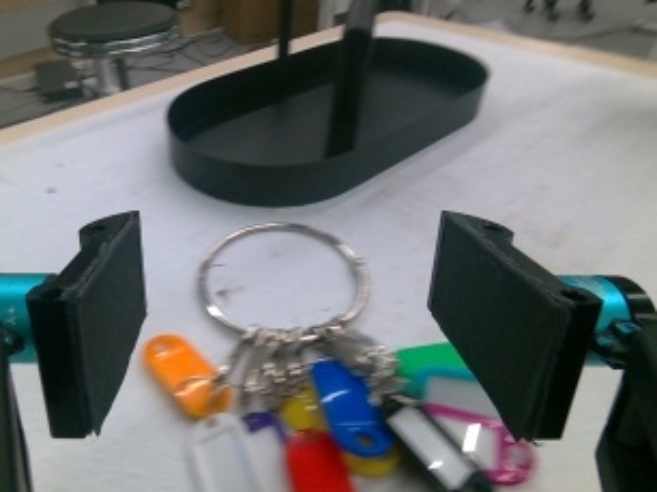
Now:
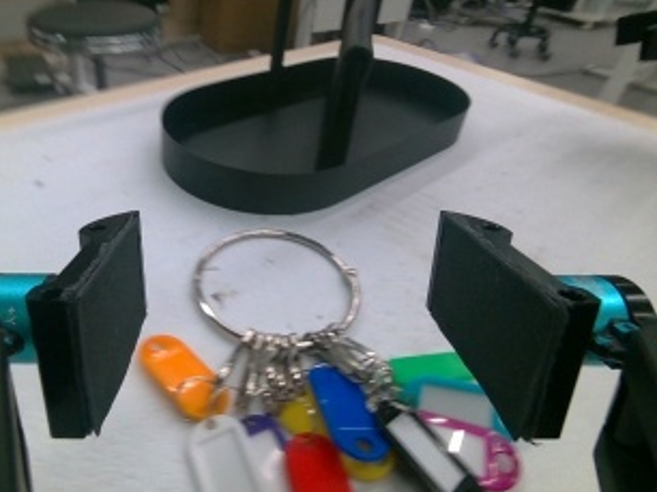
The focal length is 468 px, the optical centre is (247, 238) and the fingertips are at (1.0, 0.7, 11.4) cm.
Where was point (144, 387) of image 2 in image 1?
[148, 387]
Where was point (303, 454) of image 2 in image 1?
[304, 450]
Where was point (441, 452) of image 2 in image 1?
[447, 445]
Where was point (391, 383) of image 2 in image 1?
[395, 376]
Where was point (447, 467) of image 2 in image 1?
[453, 461]
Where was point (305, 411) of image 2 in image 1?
[307, 407]
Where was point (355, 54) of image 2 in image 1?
[354, 37]
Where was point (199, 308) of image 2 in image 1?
[203, 305]
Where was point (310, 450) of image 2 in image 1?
[311, 446]
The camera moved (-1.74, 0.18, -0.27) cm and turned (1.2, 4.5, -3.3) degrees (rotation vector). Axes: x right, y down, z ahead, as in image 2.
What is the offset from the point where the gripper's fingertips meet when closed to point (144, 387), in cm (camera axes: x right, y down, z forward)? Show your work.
Match in image 1: (148, 387)
Lens distortion: small
Corrected for the turn = (148, 387) rotated by (-1.2, -4.5, 3.3) degrees = (99, 394)
Parallax in x = 99 - 144 = -45 px
Pixels from centre = 99 - 247 = -148 px
Depth = (focal length * move right - pixels from centre * move ahead) / parallax = (468 * (-1.74) - (-148) * (-0.27)) / (-45) = (-814.32 - 39.96) / (-45) = -854.28 / (-45) = 19.0 cm
Right of the camera = (x - centre x) * depth / focal length = (144 - 247) * 19.0 / 468 = -4.2 cm
Down from the camera = (y - centre y) * depth / focal length = (387 - 238) * 19.0 / 468 = 6.0 cm
Offset = (right, down, depth) - fingertips = (-4.2, 6.0, 19.0) - (1.0, 0.7, 11.4) = (-5.2, 5.3, 7.6) cm
If I closed now, would that point be between the fingertips? no
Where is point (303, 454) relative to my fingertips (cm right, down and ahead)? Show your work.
Match in image 1: (304, 450)
Lens distortion: small
Corrected for the turn = (304, 450) rotated by (-1.2, -4.5, 3.3) degrees = (255, 463)
Parallax in x = 255 - 303 = -48 px
Pixels from centre = 255 - 247 = 8 px
Depth = (focal length * move right - pixels from centre * move ahead) / parallax = (468 * (-1.74) - 8 * (-0.27)) / (-48) = (-814.32 - (-2.16)) / (-48) = -812.16 / (-48) = 16.9 cm
Right of the camera = (x - centre x) * depth / focal length = (303 - 247) * 16.9 / 468 = 2.0 cm
Down from the camera = (y - centre y) * depth / focal length = (454 - 238) * 16.9 / 468 = 7.8 cm
Offset = (right, down, depth) - fingertips = (2.0, 7.8, 16.9) - (1.0, 0.7, 11.4) = (1.0, 7.1, 5.5) cm
If I closed now, would that point be between the fingertips? no
